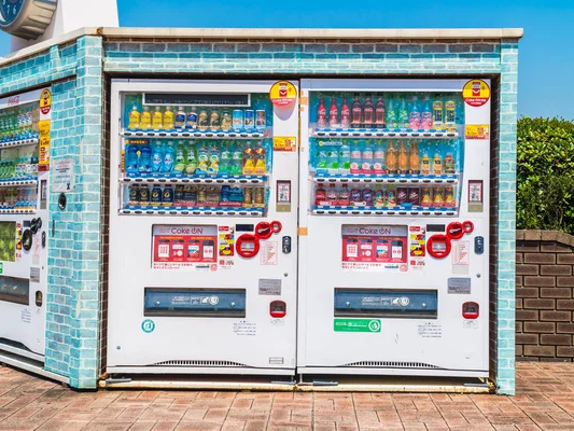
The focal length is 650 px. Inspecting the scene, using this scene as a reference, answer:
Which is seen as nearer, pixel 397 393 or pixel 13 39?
pixel 397 393

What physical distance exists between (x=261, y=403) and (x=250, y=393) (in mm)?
343

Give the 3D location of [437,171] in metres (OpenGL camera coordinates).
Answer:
(1.42, 0.41, -6.17)

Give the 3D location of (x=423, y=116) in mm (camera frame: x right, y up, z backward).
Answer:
(1304, 939, -6243)

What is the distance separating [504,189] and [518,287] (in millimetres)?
1744

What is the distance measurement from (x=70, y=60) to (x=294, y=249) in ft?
9.21

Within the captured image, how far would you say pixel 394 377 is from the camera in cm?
628

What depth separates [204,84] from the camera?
621 cm

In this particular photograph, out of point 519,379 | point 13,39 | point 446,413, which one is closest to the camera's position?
point 446,413

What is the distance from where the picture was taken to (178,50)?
6.19 meters

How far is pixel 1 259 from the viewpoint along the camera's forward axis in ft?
23.7

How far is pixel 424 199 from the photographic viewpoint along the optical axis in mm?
6220

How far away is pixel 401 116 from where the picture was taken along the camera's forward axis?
628cm

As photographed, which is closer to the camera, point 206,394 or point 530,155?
point 206,394

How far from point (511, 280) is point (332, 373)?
1851 mm

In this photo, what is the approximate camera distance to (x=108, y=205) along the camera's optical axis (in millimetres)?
6260

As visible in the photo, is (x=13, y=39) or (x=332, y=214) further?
(x=13, y=39)

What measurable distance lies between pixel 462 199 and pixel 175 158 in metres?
2.76

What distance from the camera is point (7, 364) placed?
7021 millimetres

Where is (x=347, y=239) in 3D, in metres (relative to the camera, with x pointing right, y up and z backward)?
(0.57, -0.23, -6.23)

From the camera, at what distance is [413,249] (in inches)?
243

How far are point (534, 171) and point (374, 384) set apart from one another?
4.36m

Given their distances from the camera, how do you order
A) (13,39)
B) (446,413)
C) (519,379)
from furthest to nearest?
1. (13,39)
2. (519,379)
3. (446,413)
